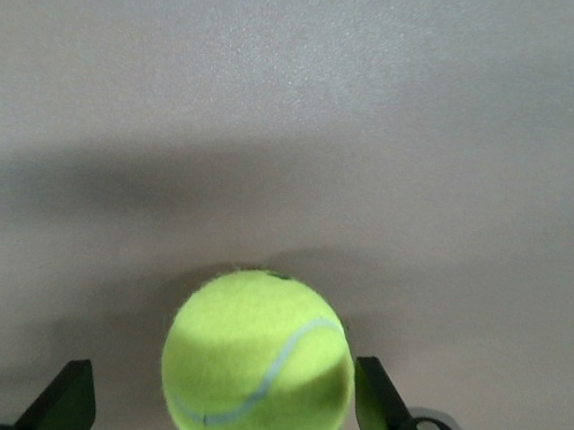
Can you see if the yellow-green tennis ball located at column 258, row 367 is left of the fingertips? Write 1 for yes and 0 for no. 0
